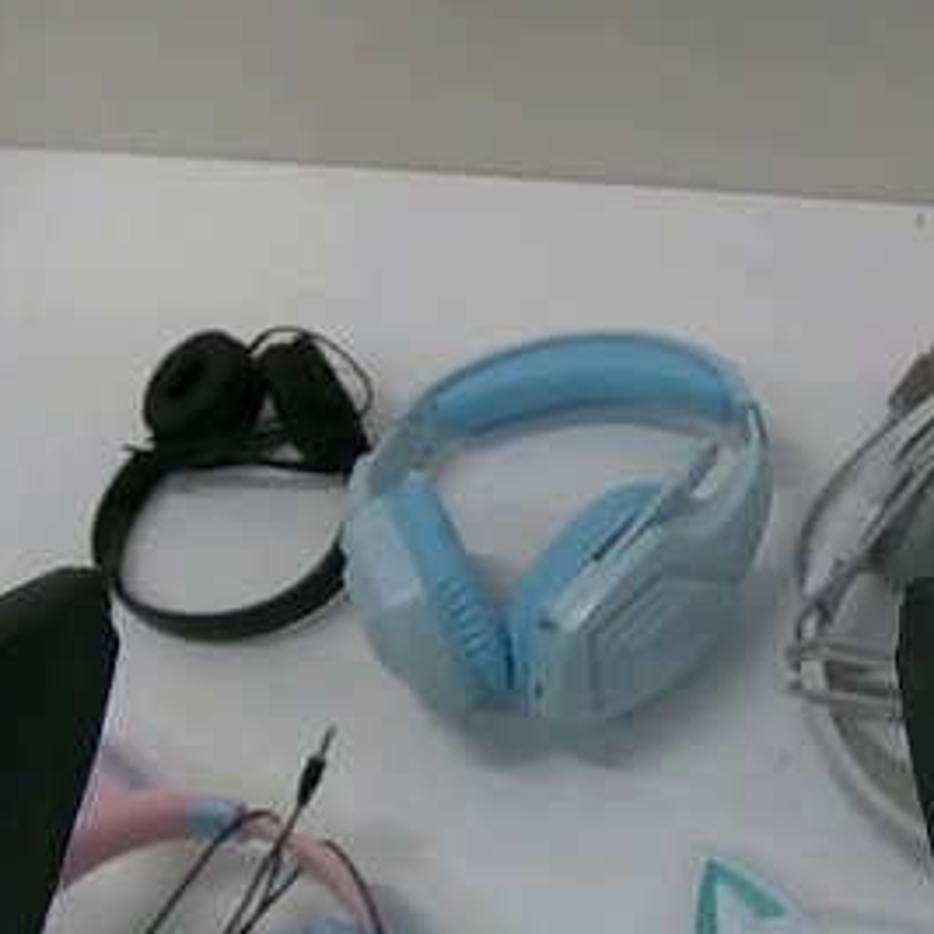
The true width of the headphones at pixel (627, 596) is 18.1 centimeters.
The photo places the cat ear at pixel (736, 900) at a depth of 53.4 centimeters.
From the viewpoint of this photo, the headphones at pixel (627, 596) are 56.0 centimeters away.
